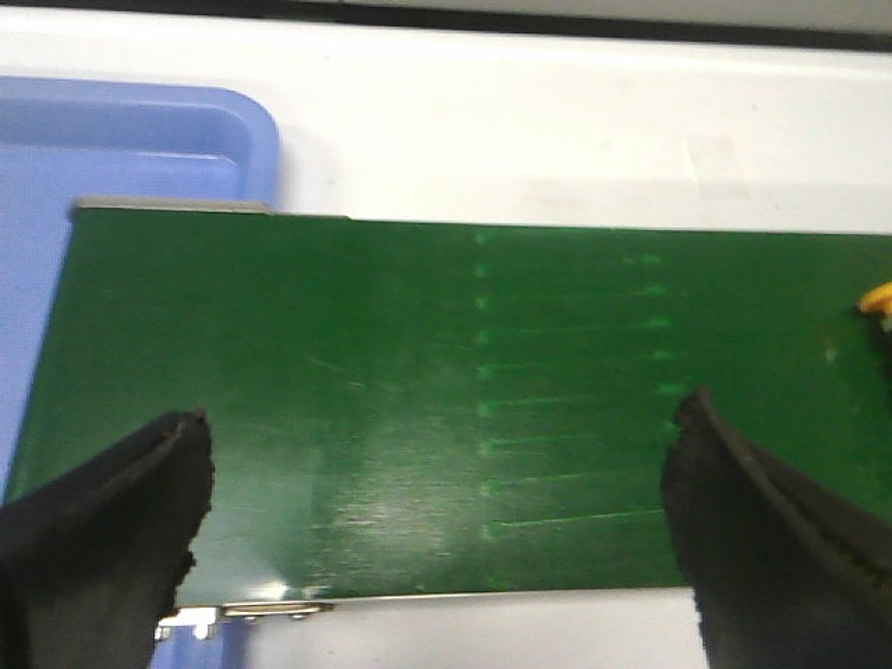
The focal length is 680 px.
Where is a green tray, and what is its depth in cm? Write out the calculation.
Location: (441, 403)
Opposite edges: (446, 591), (460, 225)
Apparent span = sqrt((460 - 446)^2 + (591 - 225)^2) = 366 px
Actual span ≈ 14.3 cm
Distance = focal length * actual span / apparent span = 680 * 14.3 / 366 = 26.6 cm
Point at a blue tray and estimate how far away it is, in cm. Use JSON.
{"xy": [75, 138], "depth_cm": 35.3}
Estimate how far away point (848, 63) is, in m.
0.447
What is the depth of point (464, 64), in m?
0.417
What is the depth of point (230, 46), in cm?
40.3
